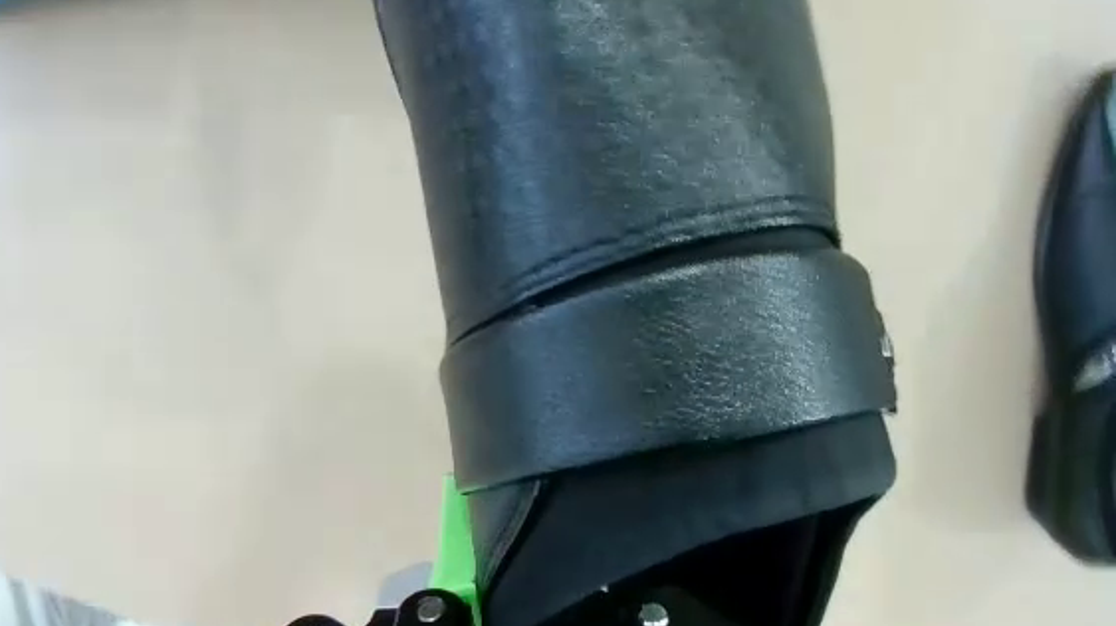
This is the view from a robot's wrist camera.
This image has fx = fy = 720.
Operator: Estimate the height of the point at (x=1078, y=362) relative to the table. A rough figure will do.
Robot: Its height is 47 mm.
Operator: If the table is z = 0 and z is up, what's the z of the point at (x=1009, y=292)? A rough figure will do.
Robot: It's 0 mm up.
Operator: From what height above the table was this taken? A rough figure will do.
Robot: It's 354 mm up.
